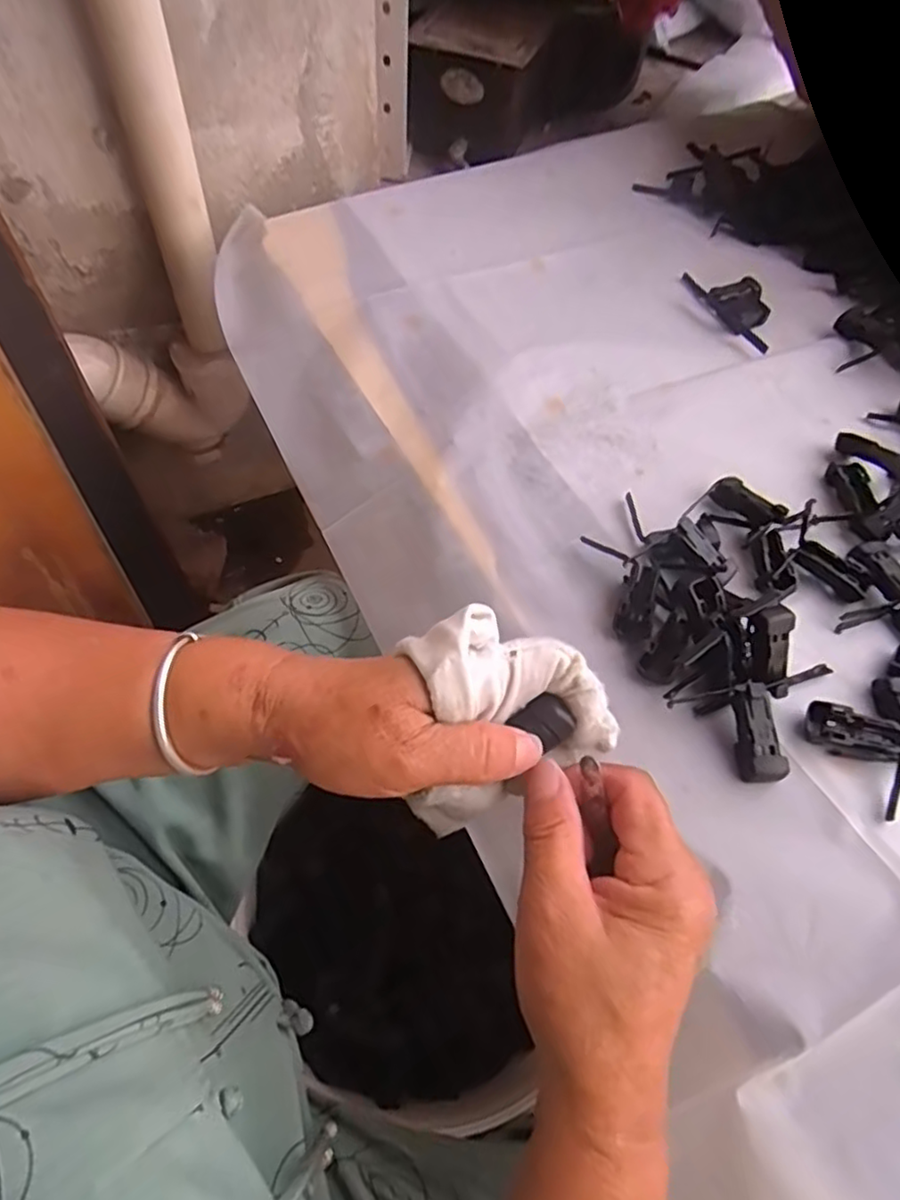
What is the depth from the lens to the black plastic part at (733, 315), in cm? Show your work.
Edge pixels: (684, 273), (765, 354)
True span parallel to the image plane ≈ 9.6 cm
Span in the image = √((765 − 684)² + (354 − 273)²) = 115 px
Focal length ≈ 650 px
Depth = focal length × true span ÷ span in the image = 650 × 9.6 ÷ 115 = 54.3 cm
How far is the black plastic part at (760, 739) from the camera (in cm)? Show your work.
Edge pixels: (745, 684), (773, 783)
True span parallel to the image plane ≈ 5.2 cm
Span in the image = √((773 − 745)² + (783 − 684)²) = 103 px
Depth = focal length × true span ÷ span in the image = 650 × 5.2 ÷ 103 = 32.8 cm
